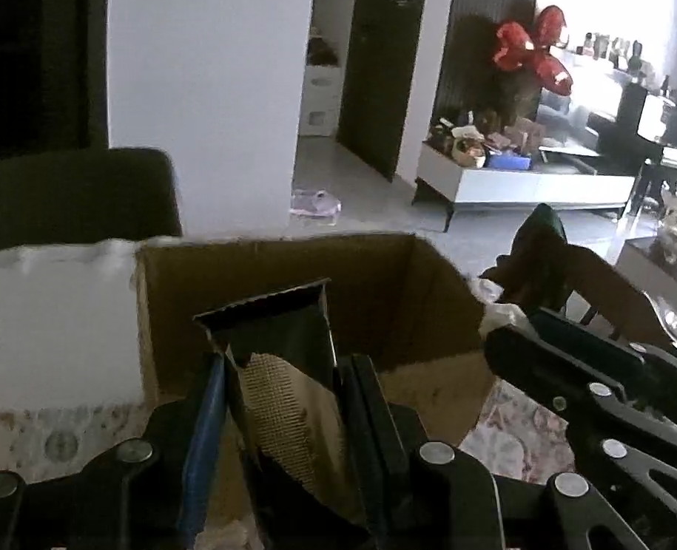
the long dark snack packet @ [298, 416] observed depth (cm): 12
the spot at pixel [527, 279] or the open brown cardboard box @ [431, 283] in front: open brown cardboard box @ [431, 283]
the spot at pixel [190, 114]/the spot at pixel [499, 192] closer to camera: spot at pixel [190, 114]
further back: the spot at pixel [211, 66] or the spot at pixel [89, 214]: spot at pixel [211, 66]
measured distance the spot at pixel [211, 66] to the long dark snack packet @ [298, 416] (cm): 130
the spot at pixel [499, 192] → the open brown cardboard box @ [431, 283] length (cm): 230
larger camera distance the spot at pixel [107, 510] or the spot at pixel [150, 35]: spot at pixel [150, 35]
